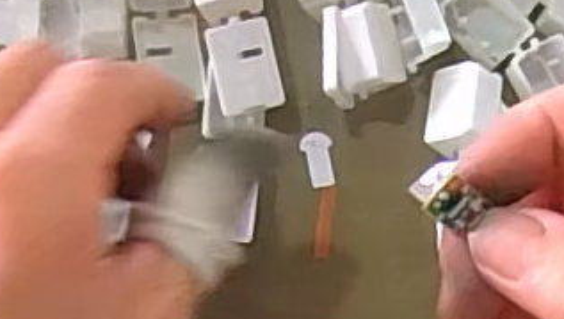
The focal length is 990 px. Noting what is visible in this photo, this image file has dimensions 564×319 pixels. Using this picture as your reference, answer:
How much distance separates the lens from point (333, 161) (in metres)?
0.301

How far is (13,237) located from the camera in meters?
0.191

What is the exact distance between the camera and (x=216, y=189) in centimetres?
23.4

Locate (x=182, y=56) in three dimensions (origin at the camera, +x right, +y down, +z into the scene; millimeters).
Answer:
(-30, -32, 305)

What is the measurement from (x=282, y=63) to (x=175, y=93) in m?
0.072

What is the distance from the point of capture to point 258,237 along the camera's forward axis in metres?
0.293

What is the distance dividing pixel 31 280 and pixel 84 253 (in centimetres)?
1.3

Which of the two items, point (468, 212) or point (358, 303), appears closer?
point (468, 212)

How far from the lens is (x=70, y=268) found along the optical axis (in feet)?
0.658

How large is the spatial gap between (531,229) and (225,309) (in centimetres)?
11.2

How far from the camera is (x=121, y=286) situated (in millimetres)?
214

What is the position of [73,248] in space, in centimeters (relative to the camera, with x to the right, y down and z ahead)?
(-4.2, 1.8, 20.1)

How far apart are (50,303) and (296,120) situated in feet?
0.414

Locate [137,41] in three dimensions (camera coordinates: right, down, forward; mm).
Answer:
(-43, -35, 301)

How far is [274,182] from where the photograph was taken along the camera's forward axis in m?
0.299

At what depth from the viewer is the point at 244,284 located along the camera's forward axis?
290mm

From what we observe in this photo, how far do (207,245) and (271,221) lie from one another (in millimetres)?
65

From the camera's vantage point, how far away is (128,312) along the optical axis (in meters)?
0.215

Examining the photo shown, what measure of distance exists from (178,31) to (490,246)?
0.452ft
